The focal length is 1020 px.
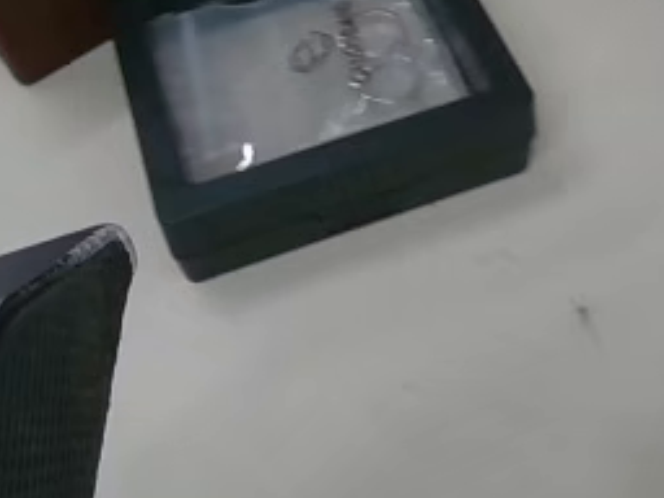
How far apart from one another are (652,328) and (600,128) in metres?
0.044

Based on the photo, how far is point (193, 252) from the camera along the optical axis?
0.174 metres

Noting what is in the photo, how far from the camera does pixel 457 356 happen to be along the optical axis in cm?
16.6

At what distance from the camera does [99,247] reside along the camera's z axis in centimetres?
9.7

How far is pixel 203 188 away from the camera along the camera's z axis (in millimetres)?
173

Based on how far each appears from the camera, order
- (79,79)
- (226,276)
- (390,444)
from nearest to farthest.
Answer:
1. (390,444)
2. (226,276)
3. (79,79)

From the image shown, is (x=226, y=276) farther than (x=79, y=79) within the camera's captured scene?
No

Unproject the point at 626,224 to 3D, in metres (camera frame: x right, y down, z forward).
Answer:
(0.052, -0.004, 0.177)

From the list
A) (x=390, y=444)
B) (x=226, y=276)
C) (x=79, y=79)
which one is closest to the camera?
(x=390, y=444)

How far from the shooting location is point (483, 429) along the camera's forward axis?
6.10 inches

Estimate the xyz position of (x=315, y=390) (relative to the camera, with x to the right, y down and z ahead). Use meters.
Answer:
(-0.003, 0.023, 0.164)

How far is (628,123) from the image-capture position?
7.46 inches

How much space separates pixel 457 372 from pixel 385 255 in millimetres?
27

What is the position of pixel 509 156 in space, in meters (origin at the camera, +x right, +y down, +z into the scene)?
(0.032, -0.016, 0.181)

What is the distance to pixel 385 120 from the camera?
187 mm

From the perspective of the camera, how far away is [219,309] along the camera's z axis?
17.5 cm

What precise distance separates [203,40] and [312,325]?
2.70 inches

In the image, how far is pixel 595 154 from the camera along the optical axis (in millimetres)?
187

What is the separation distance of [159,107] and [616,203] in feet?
0.277

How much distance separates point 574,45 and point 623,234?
0.154 ft
